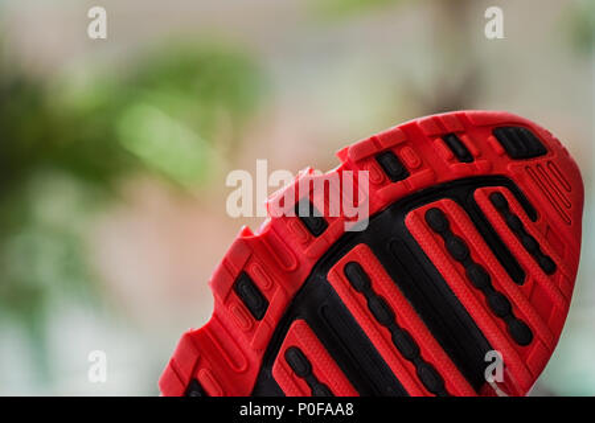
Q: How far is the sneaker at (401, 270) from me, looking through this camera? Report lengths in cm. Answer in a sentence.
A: In camera coordinates, the sneaker at (401, 270) has a depth of 32.9 cm.
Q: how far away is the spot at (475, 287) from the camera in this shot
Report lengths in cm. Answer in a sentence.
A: Looking through the camera, the spot at (475, 287) is about 32.4 cm away.
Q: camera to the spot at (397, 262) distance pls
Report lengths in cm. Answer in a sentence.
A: The camera sees the spot at (397, 262) at a depth of 32.9 cm.
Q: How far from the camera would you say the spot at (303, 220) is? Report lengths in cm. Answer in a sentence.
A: The z-distance from the camera to the spot at (303, 220) is 32.6 cm.
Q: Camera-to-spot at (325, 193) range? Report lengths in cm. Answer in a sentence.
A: The spot at (325, 193) is at a depth of 32.5 cm.
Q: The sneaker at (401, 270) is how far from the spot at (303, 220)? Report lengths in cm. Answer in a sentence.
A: The distance of the spot at (303, 220) from the sneaker at (401, 270) is about 3.3 cm.
